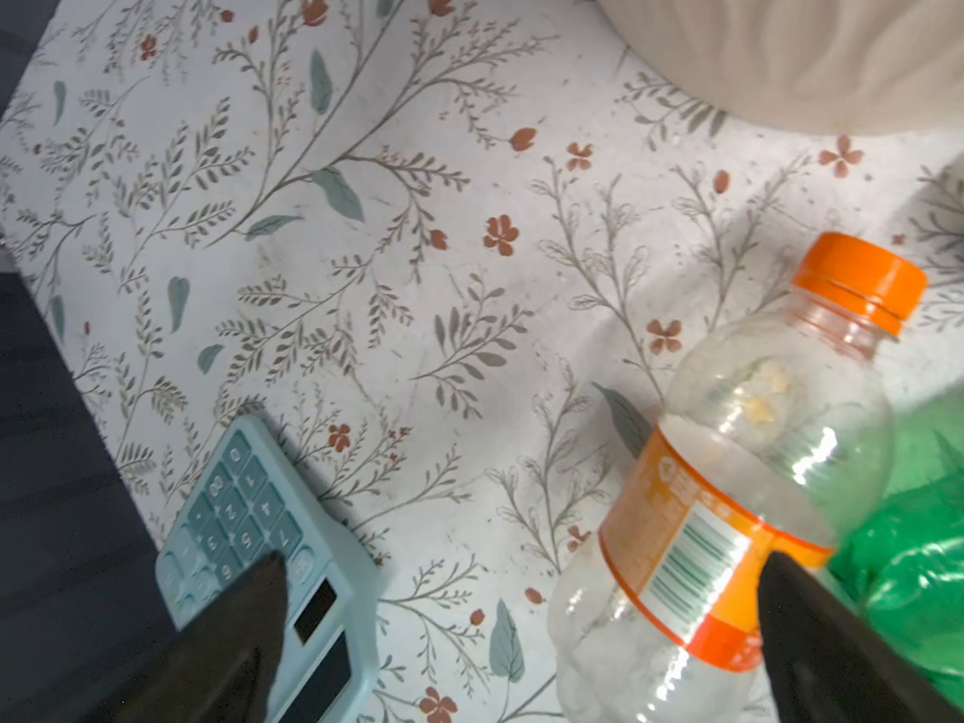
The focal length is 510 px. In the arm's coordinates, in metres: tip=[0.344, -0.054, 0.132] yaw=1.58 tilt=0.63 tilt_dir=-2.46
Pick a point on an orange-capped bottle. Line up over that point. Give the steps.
Orange-capped bottle: at (735, 468)
Where the gripper would land: (638, 435)
Error right in the picture: about 0.036 m
Error up in the picture: about 0.006 m, after correcting for the viewing angle (in raw pixels, the point is below the landing spot)
Picture right, in the arm's axes = (cos(yaw), sin(yaw)) = (cos(1.58), sin(1.58)) = (-0.009, 1.000)
Picture up, in the arm's axes = (-sin(yaw), cos(yaw)) = (-1.000, -0.009)
Move = error right * picture right + error up * picture up = 0.036 * (-0.009, 1.000) + 0.006 * (-1.000, -0.009) = (-0.006, 0.036) m
Target = tip + move = (0.344, -0.054) + (-0.006, 0.036) = (0.338, -0.018) m
Length of the move = sqrt((-0.006)^2 + 0.036^2) = 0.036 m
Lined up before moving (within 0.02 m)? 0.036 >= 0.02, so no
